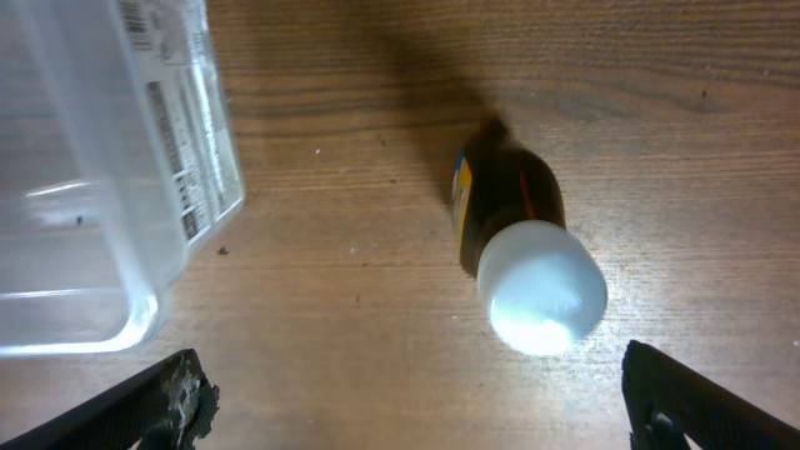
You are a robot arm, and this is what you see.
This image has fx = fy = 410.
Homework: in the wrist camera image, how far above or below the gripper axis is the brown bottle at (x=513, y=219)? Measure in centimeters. 2.3 cm up
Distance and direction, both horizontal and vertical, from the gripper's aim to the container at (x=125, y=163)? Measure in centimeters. 8.0 cm to the left and 3.8 cm up
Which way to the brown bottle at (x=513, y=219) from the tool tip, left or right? Right
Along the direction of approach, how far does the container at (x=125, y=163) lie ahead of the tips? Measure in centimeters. About 4.3 cm
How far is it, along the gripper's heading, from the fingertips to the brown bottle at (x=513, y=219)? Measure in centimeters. About 3.6 cm
